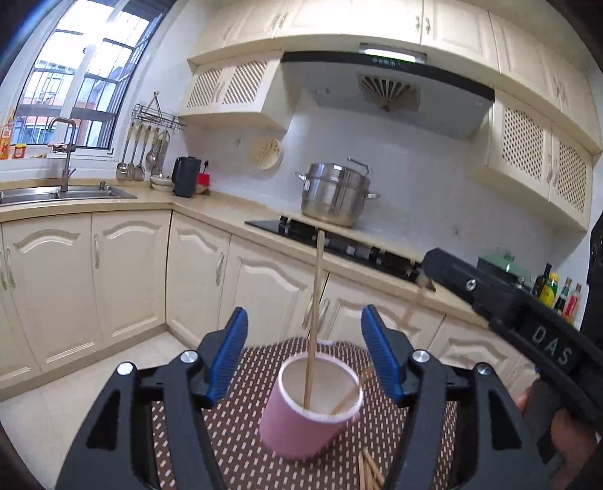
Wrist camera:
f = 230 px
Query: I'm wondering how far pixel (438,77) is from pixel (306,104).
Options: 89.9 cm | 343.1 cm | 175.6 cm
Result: 89.9 cm
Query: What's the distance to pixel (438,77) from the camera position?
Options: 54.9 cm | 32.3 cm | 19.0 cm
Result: 54.9 cm
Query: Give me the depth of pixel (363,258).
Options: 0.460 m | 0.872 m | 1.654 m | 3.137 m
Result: 0.872 m
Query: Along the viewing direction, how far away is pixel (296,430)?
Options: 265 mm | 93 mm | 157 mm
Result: 157 mm
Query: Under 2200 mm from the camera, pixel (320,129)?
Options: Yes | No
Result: Yes
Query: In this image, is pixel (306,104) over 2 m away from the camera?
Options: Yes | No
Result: No
